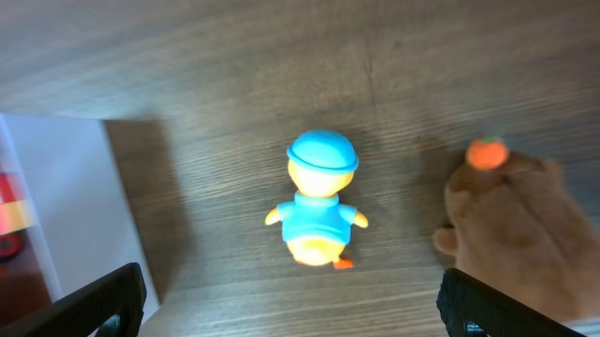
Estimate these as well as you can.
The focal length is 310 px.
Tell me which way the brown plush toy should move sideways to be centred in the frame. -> left
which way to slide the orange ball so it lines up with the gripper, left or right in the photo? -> left
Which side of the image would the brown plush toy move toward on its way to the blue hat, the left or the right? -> left
